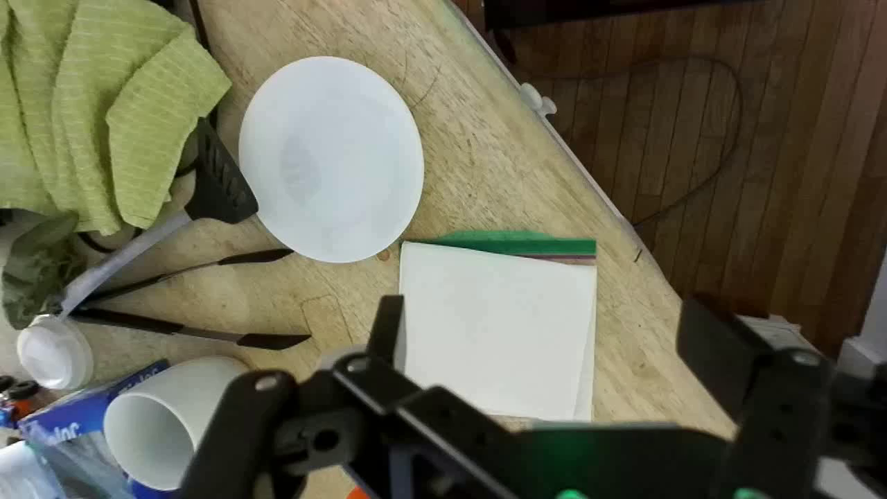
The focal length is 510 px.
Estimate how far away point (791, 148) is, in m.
1.161
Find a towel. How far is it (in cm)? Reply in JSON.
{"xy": [498, 326], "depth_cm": 43.5}
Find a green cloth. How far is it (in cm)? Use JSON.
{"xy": [103, 103], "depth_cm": 44.4}
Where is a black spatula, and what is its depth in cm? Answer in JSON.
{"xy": [214, 183], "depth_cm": 46.3}
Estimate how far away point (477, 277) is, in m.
0.430
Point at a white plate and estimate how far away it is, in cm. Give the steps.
Pixel: (331, 159)
Endpoints: (295, 61), (370, 257)
Apparent size = √((370 - 295)² + (257 - 61)²) = 210 px
Physical size ≈ 17.4 cm
Distance = focal length × physical size / apparent size = 510 × 17.4 / 210 = 42.3 cm
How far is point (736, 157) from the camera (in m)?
1.196
